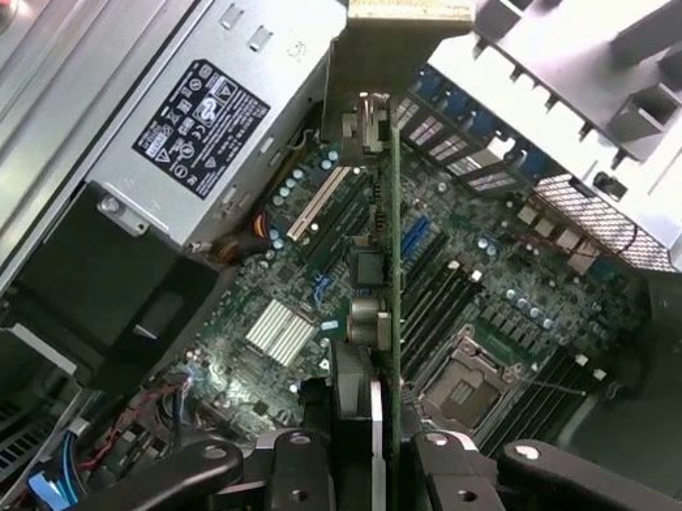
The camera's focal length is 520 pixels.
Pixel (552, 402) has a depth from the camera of 44.7 cm.
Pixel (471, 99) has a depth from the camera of 31.1 cm.
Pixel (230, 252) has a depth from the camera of 36.3 cm.
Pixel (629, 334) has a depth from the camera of 44.9 cm.
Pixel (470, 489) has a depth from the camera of 8.7 cm.
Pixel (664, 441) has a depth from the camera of 34.9 cm.
